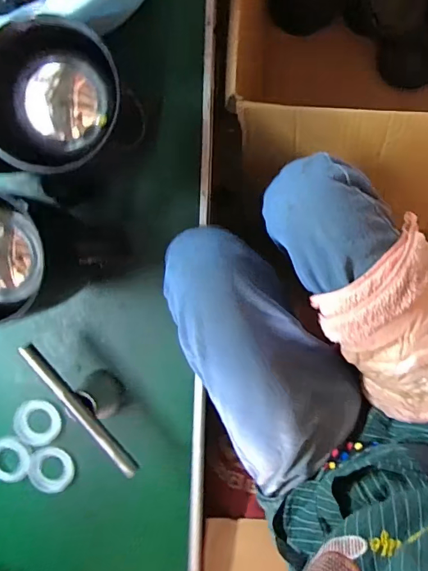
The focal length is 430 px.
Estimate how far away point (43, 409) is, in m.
0.57
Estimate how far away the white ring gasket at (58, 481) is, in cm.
58.0
